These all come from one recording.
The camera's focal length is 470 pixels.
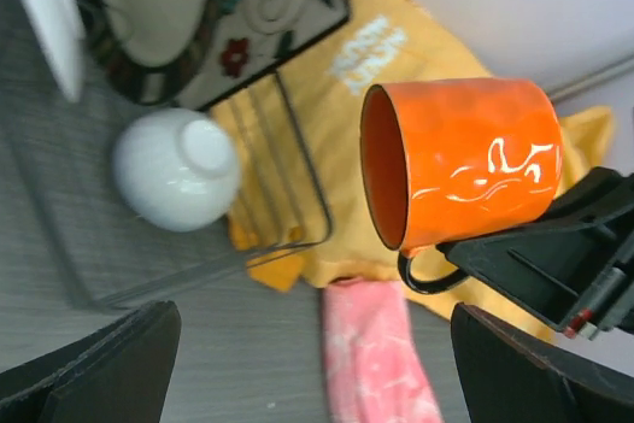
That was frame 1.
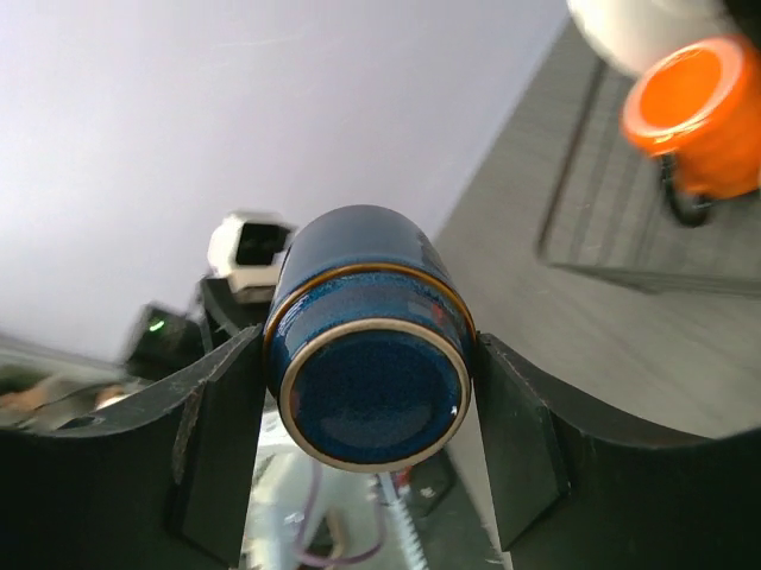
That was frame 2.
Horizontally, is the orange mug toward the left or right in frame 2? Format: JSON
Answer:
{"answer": "right"}
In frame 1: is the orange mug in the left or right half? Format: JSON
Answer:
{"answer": "right"}
